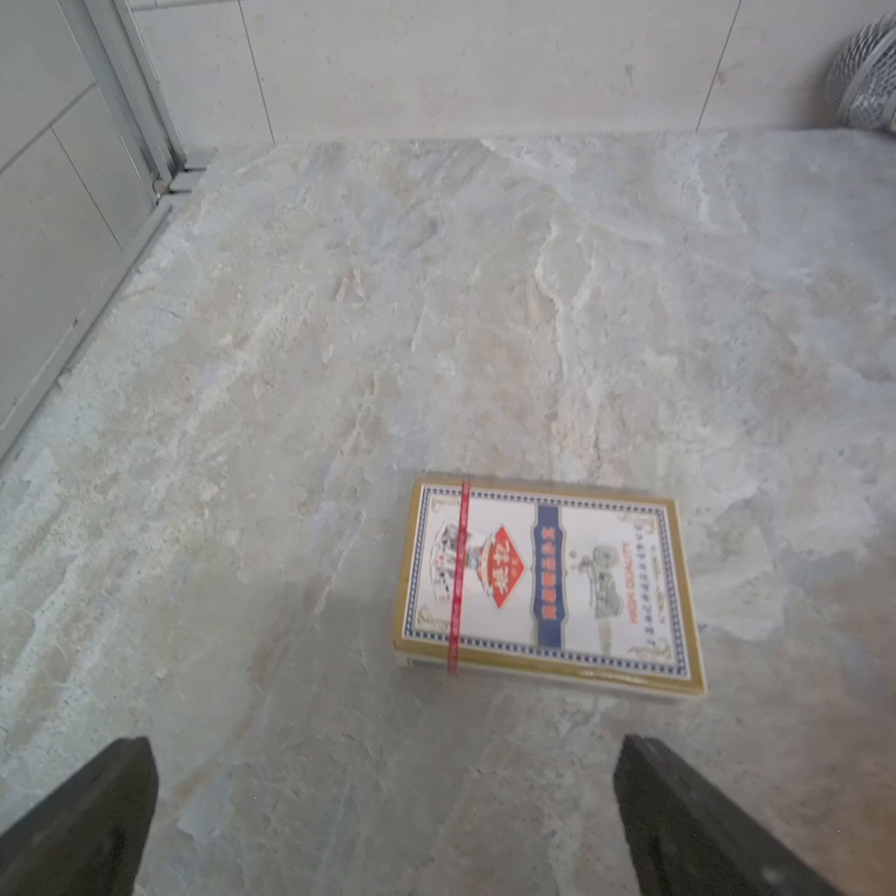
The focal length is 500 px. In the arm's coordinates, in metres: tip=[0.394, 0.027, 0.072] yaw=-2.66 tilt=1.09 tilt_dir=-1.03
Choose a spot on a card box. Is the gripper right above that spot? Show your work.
Card box: at (544, 577)
Going straight down, the gripper lands at: (412, 787)
Gap right in the image ~ 0.043 m
Gap up in the image ~ 0.050 m
Image right, in the arm's axes = (cos(yaw), sin(yaw)) = (cos(-2.66), sin(-2.66)) = (-0.886, -0.463)
Image up, in the arm's axes = (-sin(yaw), cos(yaw)) = (0.463, -0.886)
Move = gap right * image right + gap up * image up = 0.043 * (-0.886, -0.463) + 0.050 * (0.463, -0.886) = (-0.015, -0.064) m
New position = tip + move = (0.394, 0.027) + (-0.015, -0.064) = (0.379, -0.037) m
Length of the move = sqrt((-0.015)**2 + (-0.064)**2) = 0.066 m
Lined up (within 0.02 m)? 0.066 >= 0.02, so no
